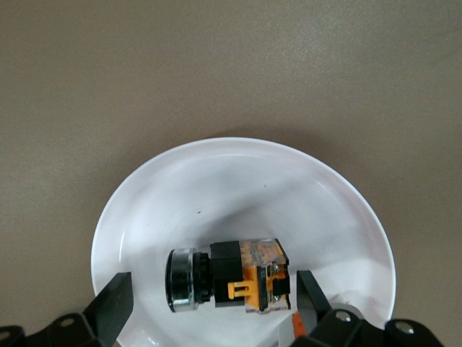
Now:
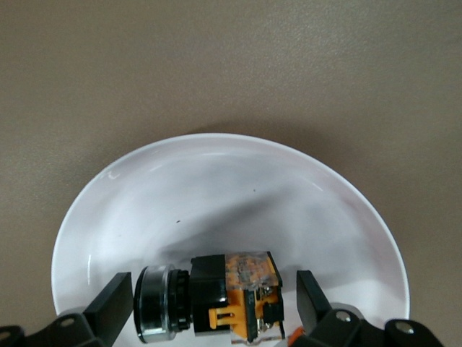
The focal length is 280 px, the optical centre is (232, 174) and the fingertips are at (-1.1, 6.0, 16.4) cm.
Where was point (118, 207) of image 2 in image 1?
[147, 200]
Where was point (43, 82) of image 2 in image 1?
[86, 92]
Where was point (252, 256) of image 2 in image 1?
[262, 242]
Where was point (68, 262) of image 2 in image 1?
[104, 246]
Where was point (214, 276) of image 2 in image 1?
[231, 257]
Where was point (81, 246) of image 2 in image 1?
[115, 233]
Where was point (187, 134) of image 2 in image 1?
[208, 137]
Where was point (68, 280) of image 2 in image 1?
[104, 263]
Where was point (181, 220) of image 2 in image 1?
[202, 211]
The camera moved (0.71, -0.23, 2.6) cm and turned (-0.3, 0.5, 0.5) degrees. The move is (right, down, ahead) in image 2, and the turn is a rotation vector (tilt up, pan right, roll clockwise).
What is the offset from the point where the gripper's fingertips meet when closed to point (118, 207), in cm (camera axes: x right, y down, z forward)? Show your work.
Match in image 1: (147, 200)
Lens distortion: small
Corrected for the turn = (147, 200) rotated by (0.3, -0.5, -0.5) degrees = (145, 199)
Disparity in x = 145 - 118 = 27 px
Pixels from centre = 145 - 232 = -87 px
Depth = (focal length · move right - pixels from centre · move ahead) / disparity = (280 · 0.71 - (-87) · 2.6) / 27 = (198.8 - (-226.2)) / 27 = 425 / 27 = 15.7 cm
Right of the camera = (x - centre x) · depth / focal length = (118 - 232) · 15.7 / 280 = -6.4 cm
Down from the camera = (y - centre y) · depth / focal length = (207 - 174) · 15.7 / 280 = 1.9 cm
From the fingertips = (right, down, depth) - fingertips = (-6.4, 1.9, 15.7) - (-1.1, 6.0, 16.4) = (-5.3, -4.1, -0.7) cm
Between the fingers? no
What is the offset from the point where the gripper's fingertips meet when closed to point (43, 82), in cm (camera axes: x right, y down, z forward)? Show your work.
Match in image 1: (86, 92)
Lens distortion: small
Corrected for the turn = (86, 92) rotated by (0.3, -0.5, -0.5) degrees = (82, 91)
Disparity in x = 82 - 43 = 39 px
Pixels from centre = 82 - 232 = -150 px
Depth = (focal length · move right - pixels from centre · move ahead) / disparity = (280 · 0.71 - (-150) · 2.6) / 39 = (198.8 - (-390)) / 39 = 588.8 / 39 = 15.1 cm
Right of the camera ≈ -10.3 cm
Down from the camera ≈ -5.1 cm
From the fingertips = (right, down, depth) - fingertips = (-10.3, -5.1, 15.1) - (-1.1, 6.0, 16.4) = (-9.2, -11.1, -1.3) cm
Between the fingers? no
